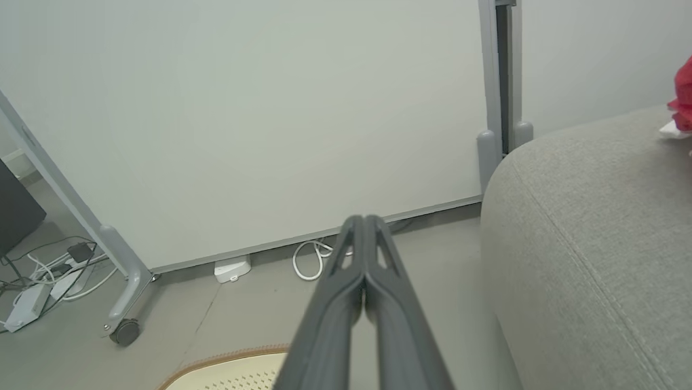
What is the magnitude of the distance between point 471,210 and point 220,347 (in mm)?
700

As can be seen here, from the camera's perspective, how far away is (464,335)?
58.9 centimetres

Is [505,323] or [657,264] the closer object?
[657,264]

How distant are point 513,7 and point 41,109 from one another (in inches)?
38.07

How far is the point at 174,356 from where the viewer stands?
754 millimetres

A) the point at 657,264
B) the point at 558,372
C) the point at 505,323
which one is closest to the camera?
the point at 657,264

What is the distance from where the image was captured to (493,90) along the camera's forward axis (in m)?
0.666

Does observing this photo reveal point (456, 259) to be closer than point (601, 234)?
No

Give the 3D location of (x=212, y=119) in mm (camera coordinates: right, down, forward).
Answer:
(-280, -158, 718)

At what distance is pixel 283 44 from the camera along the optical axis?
0.638 meters

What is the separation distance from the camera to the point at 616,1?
1.859ft

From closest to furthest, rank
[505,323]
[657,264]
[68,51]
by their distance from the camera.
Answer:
[657,264] → [505,323] → [68,51]

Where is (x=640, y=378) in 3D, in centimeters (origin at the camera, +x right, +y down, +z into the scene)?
(17.9, 11.1, 18.0)

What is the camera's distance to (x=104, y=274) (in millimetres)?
1168

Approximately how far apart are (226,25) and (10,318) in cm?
120.0

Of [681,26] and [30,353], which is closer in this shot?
[681,26]

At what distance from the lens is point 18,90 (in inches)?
27.50

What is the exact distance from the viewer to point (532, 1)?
58.0 centimetres

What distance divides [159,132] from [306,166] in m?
0.322

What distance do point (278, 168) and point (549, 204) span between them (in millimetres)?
583

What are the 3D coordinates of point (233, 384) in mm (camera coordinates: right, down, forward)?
(-183, 307, 533)

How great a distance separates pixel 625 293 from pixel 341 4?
1.959 feet

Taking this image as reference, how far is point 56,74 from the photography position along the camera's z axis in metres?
0.679
